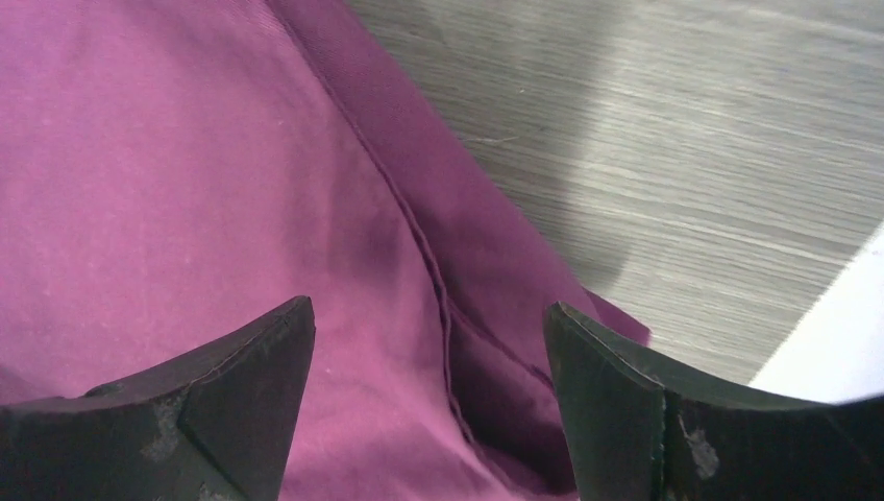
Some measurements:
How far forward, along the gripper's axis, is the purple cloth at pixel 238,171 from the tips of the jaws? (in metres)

0.088

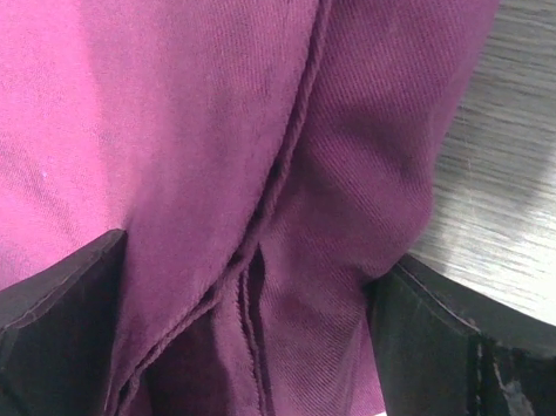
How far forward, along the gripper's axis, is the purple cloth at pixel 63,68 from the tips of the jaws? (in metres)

0.041

